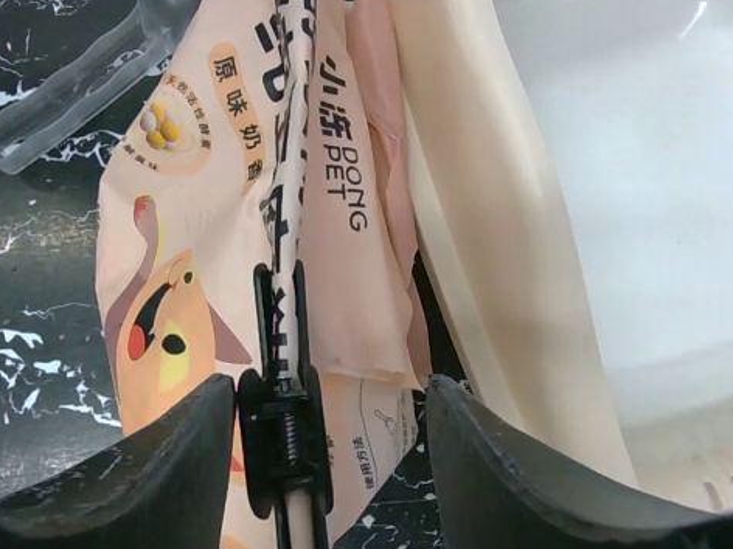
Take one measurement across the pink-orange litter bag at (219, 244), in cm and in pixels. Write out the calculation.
True size ≈ 13.5 cm
Edges: (98, 256), (412, 225)
Apparent size = √((412 − 98)² + (256 − 225)²) = 316 px
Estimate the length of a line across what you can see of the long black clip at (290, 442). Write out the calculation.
True size ≈ 2.2 cm
Edges: (244, 448), (327, 439)
Apparent size = √((327 − 244)² + (448 − 439)²) = 83 px
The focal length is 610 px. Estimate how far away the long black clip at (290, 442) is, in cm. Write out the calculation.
Depth = focal length × true size ÷ apparent size = 610 × 2.2 ÷ 83 = 16.2 cm
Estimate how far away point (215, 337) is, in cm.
20.0
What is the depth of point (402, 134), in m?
0.259
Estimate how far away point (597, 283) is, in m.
0.346
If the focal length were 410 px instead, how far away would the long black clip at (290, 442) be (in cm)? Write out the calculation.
Depth = focal length × true size ÷ apparent size = 410 × 2.2 ÷ 83 = 10.9 cm
